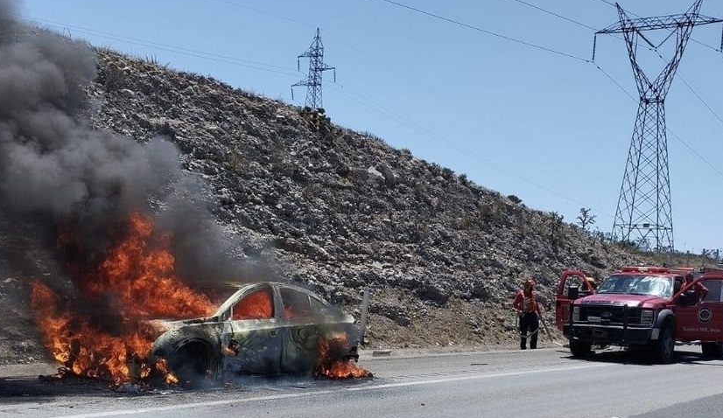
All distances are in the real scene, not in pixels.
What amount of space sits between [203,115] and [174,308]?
647 inches

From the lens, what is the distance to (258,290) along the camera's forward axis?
1231cm

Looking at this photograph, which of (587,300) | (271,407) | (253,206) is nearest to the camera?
(271,407)

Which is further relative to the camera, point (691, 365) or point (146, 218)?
point (691, 365)

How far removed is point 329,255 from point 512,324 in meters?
6.46

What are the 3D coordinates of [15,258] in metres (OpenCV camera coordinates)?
(-5.91, 0.85, 15.55)

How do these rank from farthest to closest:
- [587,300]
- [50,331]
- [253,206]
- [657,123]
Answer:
[657,123], [253,206], [587,300], [50,331]

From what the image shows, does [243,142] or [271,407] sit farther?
[243,142]

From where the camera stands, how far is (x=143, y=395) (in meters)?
10.8

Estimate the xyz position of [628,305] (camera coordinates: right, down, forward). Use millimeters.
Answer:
(5990, 2175, 19565)

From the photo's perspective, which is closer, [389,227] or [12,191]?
[12,191]

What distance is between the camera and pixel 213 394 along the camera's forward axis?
11.2 meters

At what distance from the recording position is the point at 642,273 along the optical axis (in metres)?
21.5

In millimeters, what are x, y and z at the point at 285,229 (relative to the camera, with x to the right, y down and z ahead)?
(-2094, 577, 24876)

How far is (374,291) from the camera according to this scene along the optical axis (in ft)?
79.0

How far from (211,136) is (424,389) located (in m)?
15.7

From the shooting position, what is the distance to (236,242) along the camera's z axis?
2065cm

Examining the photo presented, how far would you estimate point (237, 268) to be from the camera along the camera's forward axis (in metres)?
14.6

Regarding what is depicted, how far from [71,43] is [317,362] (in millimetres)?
7726

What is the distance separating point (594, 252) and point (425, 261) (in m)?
14.5

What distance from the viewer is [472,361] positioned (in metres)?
18.5

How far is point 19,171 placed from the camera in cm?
1262

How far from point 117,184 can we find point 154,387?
3.42 metres
